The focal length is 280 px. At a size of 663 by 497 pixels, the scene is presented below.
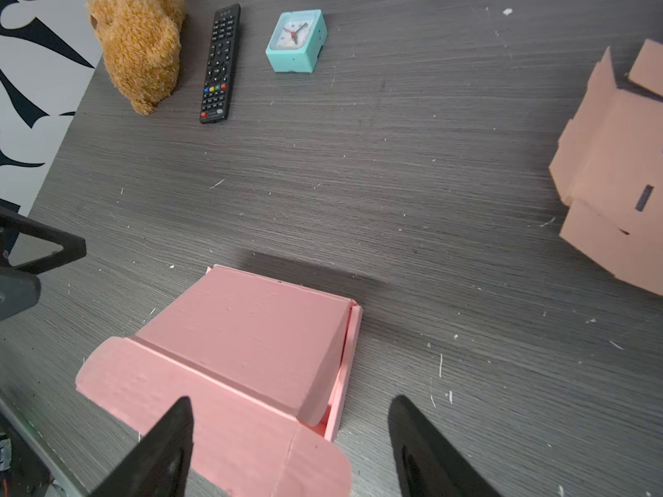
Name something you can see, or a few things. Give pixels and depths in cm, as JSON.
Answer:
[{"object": "box", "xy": [253, 327], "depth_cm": 19.9}]

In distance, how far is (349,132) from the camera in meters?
0.317

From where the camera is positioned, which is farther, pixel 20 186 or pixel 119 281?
pixel 20 186

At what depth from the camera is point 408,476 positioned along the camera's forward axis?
0.084 m

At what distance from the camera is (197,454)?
0.133 m

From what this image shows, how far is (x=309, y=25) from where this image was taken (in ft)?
1.114

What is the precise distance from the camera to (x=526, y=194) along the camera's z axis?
0.844ft

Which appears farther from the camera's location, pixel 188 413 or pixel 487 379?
pixel 487 379

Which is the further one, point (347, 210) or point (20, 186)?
point (20, 186)

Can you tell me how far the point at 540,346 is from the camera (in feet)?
0.744

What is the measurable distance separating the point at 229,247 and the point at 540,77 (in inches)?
13.43

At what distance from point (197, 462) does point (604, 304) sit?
0.281 m

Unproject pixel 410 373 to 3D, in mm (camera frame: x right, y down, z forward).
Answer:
(63, 97, 240)

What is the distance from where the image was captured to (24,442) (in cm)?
31.5

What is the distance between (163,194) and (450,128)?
1.204 feet

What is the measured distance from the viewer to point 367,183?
0.296 meters

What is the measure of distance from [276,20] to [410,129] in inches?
10.74

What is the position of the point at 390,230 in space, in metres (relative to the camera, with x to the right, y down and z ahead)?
(0.054, -0.016, 0.277)
